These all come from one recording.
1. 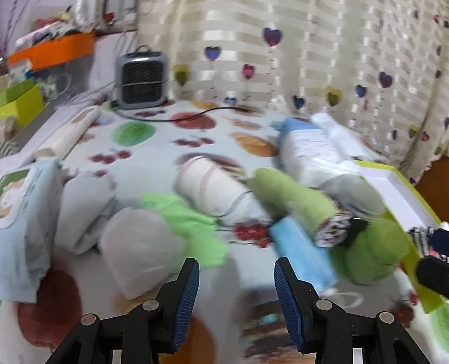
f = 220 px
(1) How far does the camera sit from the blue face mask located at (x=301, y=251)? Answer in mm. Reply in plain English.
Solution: Close to 175 millimetres.
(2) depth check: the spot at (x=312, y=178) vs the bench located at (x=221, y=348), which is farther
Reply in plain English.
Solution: The spot at (x=312, y=178), I'd say.
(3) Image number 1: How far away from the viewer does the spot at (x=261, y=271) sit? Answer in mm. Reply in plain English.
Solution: I'd say 187 millimetres.
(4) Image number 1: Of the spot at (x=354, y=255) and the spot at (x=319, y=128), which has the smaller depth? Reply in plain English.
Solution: Looks like the spot at (x=354, y=255).
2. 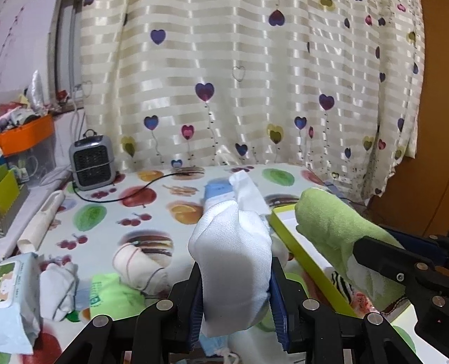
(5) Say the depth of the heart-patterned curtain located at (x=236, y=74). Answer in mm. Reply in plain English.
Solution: Close to 617 millimetres.
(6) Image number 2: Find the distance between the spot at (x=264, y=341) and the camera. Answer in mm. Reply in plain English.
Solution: About 200 millimetres.
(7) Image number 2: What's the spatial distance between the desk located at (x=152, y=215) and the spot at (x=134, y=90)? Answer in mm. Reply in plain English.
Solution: Around 400 millimetres, point to point.
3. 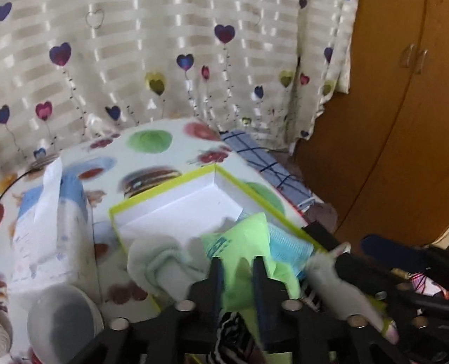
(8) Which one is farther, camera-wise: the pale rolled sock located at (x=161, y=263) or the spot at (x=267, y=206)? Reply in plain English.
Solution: the spot at (x=267, y=206)
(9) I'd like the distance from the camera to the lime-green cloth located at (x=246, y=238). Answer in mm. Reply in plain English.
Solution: Around 136 millimetres.
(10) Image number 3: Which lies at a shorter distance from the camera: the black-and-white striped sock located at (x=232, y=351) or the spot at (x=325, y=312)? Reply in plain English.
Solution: Should be the black-and-white striped sock located at (x=232, y=351).
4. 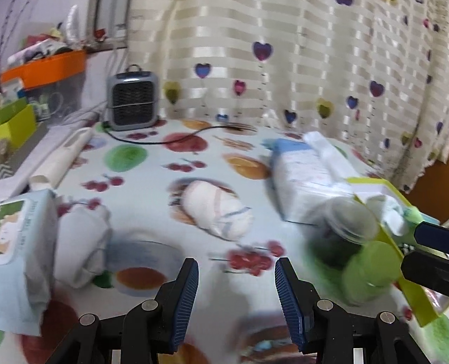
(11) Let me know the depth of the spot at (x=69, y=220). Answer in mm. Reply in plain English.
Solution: That's 170 millimetres.
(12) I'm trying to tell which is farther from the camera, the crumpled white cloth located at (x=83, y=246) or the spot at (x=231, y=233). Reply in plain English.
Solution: The farther one is the spot at (x=231, y=233).
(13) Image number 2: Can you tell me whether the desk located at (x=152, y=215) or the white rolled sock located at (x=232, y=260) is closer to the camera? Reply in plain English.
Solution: The closer one is the white rolled sock.
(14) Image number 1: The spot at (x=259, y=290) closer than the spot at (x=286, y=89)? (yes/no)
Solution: yes
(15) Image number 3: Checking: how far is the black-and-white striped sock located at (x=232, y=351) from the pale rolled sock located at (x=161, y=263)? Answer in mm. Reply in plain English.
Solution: The distance is about 84 millimetres.
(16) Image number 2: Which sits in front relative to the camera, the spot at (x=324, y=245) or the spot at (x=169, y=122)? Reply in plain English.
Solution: That's the spot at (x=324, y=245).
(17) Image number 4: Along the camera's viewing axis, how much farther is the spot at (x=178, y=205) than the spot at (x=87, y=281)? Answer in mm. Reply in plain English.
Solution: That's about 121 millimetres.
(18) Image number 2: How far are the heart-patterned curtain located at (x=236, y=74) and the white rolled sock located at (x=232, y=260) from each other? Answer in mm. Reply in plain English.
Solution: I'd say 647 millimetres.
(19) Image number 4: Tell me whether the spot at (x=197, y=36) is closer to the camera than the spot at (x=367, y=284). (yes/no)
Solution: no
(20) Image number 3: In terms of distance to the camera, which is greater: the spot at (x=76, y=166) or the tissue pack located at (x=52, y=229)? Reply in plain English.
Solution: The spot at (x=76, y=166) is more distant.
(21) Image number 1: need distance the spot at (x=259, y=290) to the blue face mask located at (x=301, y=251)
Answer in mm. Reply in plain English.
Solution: ~51 millimetres
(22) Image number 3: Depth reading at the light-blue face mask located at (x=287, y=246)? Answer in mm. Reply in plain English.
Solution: About 167 millimetres from the camera.
